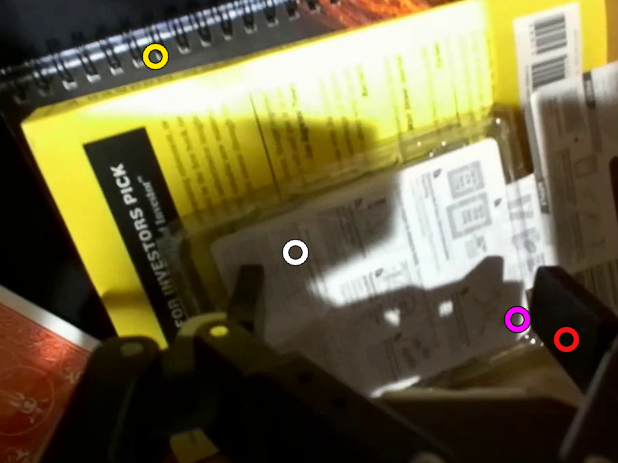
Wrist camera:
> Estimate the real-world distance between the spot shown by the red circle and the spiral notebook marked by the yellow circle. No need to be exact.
171 millimetres
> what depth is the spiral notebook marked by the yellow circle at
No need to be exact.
191 millimetres
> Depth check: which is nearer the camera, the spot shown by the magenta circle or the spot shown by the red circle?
the spot shown by the red circle
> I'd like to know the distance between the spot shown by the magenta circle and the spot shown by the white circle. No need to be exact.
100 millimetres
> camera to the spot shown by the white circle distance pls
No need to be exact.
177 millimetres
